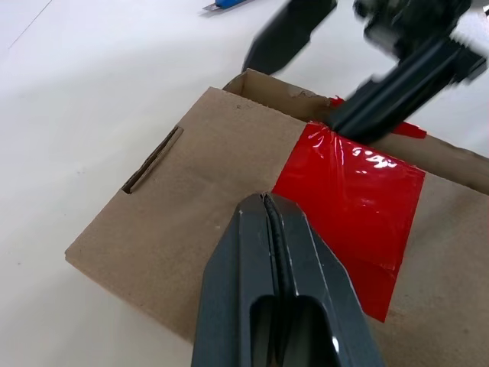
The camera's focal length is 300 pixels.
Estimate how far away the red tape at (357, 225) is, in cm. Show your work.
Real size ~ 4.6 cm
Endpoints: (274, 188), (404, 246)
Size in the image = sqrt((404 - 274)**2 + (246 - 188)**2) = 142 px
Distance = focal length * real size / size in the image = 300 * 4.6 / 142 = 9.7 cm
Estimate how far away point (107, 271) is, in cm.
9.1
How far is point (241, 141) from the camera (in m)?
0.116
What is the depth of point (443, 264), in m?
0.094
